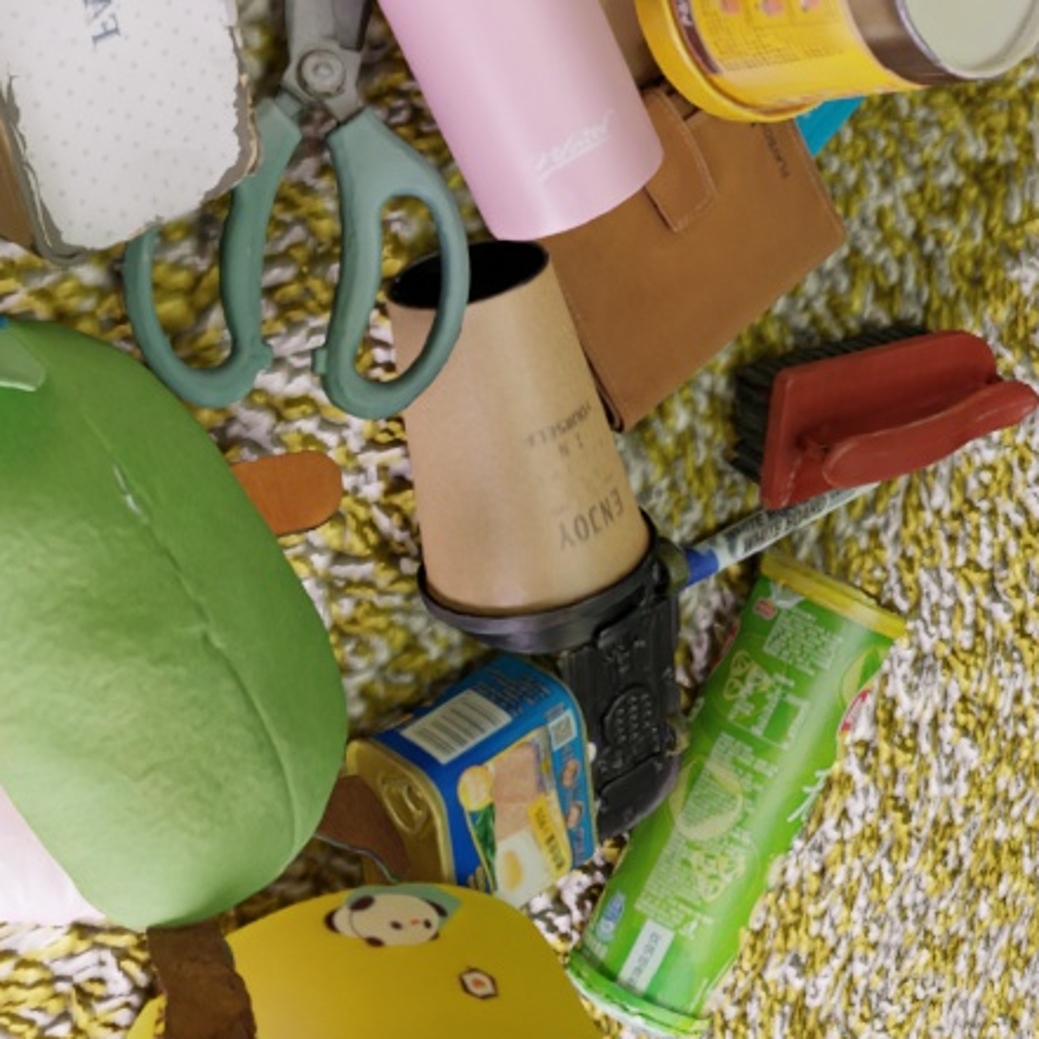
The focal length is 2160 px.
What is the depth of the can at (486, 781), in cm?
87.4
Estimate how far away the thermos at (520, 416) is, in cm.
79.5
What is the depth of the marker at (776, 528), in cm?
96.6
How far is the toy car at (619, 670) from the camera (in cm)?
90.8
